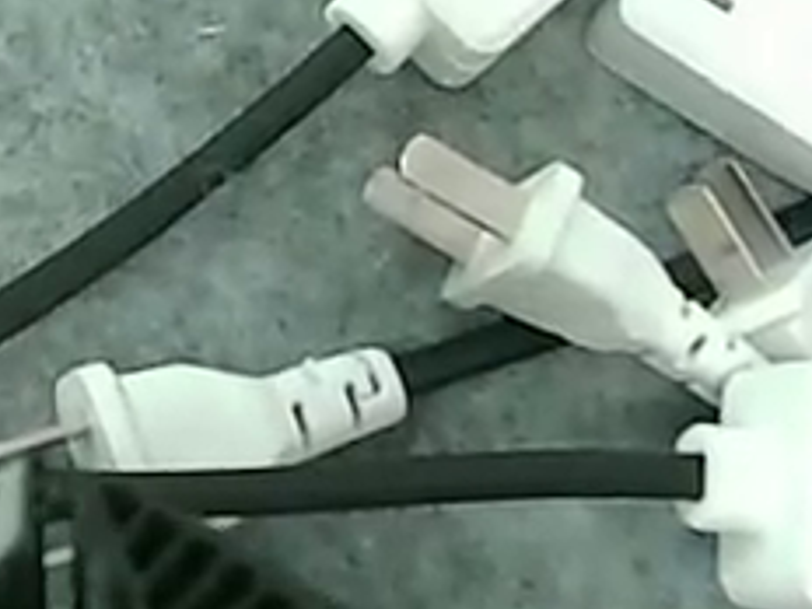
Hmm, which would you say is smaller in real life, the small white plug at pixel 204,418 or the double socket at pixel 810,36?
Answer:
the small white plug
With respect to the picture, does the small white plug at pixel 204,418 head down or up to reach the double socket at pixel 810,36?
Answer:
up
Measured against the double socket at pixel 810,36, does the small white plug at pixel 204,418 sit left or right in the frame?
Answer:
left
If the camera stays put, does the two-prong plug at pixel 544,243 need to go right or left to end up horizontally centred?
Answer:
left
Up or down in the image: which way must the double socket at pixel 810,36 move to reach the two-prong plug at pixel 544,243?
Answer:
down
